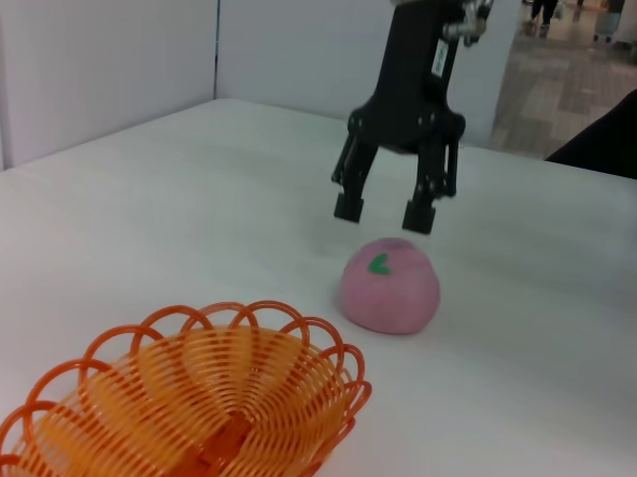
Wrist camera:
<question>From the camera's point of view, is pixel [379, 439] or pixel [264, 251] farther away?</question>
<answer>pixel [264, 251]</answer>
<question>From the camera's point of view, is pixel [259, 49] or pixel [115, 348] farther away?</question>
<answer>pixel [259, 49]</answer>
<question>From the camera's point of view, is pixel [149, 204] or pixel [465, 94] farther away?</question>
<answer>pixel [465, 94]</answer>
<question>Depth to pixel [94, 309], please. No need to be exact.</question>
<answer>421 mm</answer>
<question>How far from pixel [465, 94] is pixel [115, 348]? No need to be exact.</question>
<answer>585 mm</answer>
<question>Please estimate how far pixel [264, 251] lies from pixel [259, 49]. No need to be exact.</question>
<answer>469 mm</answer>
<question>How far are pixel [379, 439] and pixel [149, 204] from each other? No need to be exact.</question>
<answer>332 mm</answer>
